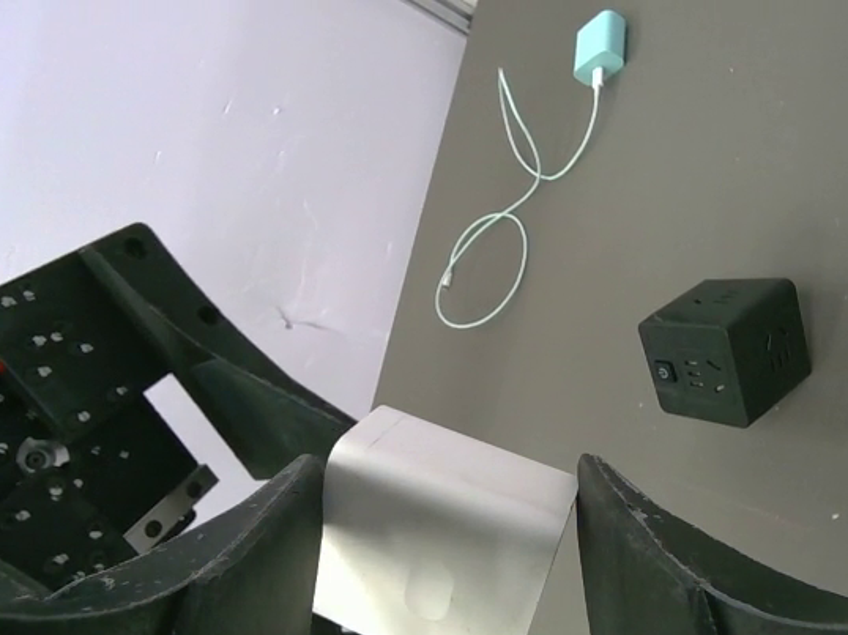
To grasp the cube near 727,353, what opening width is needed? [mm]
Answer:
Approx. 81 mm.
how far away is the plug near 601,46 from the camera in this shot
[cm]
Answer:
Approx. 51.6 cm.
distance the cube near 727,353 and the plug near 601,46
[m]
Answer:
Approx. 0.346 m.
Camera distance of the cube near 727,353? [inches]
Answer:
Approx. 11.8 in.
